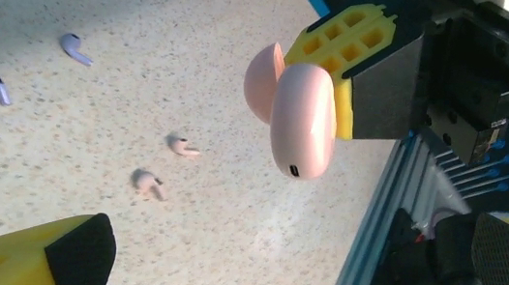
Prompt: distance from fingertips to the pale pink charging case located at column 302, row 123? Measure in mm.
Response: 45 millimeters

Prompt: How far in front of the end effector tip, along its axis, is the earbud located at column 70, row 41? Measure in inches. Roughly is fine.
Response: 10 inches

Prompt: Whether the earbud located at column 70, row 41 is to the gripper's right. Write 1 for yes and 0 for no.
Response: 0

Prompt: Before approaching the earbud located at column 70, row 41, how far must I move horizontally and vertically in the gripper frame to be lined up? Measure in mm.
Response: 198 millimeters left, then 32 millimeters down

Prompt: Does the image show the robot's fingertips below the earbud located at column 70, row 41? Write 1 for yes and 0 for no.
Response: 1

